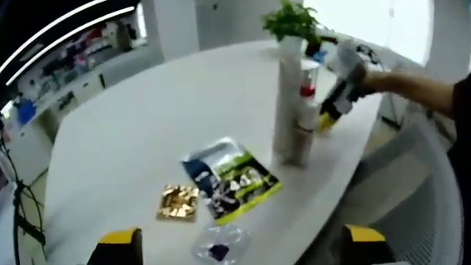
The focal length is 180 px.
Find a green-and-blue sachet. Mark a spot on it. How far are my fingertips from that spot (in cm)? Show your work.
Where the fingertips would meet: at (232, 223), depth ~ 12.4 cm
Green-and-blue sachet: at (230, 179), depth ~ 28.5 cm
Forward = object depth - fingertip depth = 28.5 - 12.4 = 16.1 cm
Right of the fingertips ~ -0.6 cm
Down from the fingertips ~ -1.0 cm
Total distance = sqrt(forward**2 + right**2 + down**2) = sqrt(16.1**2 + (-0.6)**2 + (-1.0)**2) = 16.1 cm
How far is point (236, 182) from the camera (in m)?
0.281
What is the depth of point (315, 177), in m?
0.279
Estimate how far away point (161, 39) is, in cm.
200.6
